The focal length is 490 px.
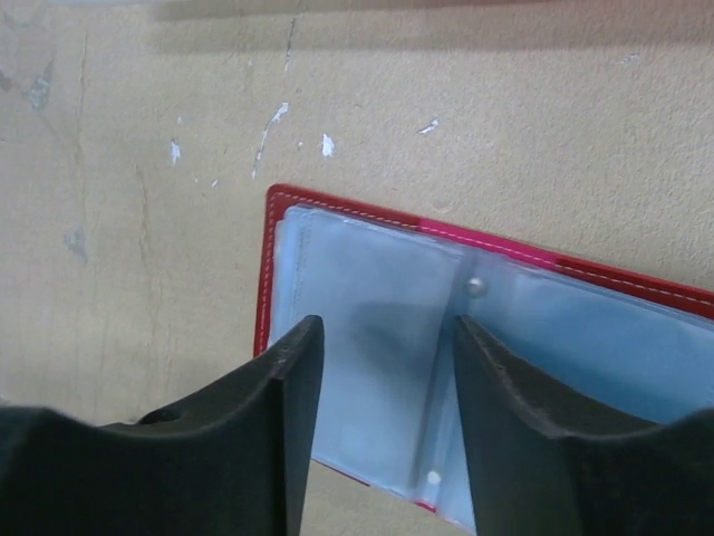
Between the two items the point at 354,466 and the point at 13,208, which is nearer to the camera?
the point at 354,466

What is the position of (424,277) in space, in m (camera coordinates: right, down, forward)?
(0.022, 0.003, 0.153)

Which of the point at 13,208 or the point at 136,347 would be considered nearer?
the point at 136,347

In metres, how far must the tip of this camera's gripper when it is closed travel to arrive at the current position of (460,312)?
0.02

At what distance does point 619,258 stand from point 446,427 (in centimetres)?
7.6

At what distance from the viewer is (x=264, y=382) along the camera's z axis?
93mm

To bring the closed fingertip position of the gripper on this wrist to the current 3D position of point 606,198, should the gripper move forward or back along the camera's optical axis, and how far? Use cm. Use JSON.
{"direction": "back", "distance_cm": 2.3}

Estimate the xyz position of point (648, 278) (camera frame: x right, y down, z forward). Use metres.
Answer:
(0.078, 0.003, 0.124)

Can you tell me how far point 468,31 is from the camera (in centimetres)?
13.4

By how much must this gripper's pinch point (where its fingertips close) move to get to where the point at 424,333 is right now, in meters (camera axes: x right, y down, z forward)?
(0.012, 0.003, 0.007)

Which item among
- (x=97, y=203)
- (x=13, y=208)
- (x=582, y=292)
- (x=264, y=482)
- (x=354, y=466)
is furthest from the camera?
(x=13, y=208)

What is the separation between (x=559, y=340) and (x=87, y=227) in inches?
8.43

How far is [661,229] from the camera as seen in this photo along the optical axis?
0.12 meters

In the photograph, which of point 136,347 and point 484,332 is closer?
point 484,332

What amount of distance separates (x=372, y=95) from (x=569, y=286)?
0.08 meters

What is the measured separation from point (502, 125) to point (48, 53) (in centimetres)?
20.4

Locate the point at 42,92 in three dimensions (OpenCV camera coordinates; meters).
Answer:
(-0.142, -0.079, 0.230)

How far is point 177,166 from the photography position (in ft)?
0.66

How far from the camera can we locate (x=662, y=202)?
0.12m

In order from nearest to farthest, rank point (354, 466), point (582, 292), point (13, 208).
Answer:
point (582, 292) → point (354, 466) → point (13, 208)

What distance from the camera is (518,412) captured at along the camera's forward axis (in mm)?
74

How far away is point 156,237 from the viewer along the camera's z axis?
0.21 meters

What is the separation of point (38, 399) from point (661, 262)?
0.33 metres

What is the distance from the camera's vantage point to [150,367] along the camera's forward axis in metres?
0.24

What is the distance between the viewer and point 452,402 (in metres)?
0.15

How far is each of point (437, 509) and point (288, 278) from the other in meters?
0.10

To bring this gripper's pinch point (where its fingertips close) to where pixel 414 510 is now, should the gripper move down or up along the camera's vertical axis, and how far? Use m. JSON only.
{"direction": "down", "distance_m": 0.075}
